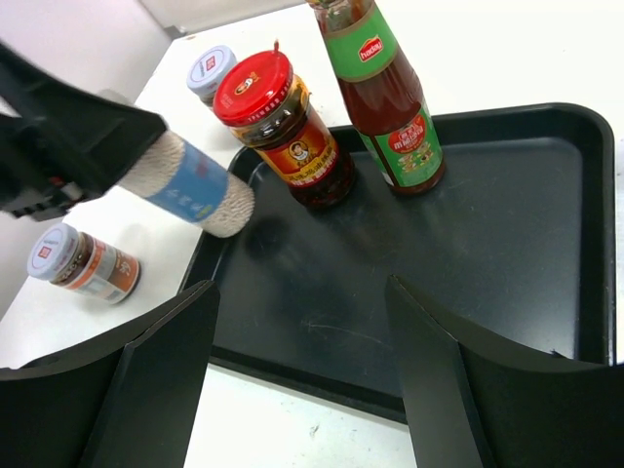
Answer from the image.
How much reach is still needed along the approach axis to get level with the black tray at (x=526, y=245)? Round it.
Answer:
Around 9 centimetres to go.
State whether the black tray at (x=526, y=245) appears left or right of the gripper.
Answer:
I'd say right.
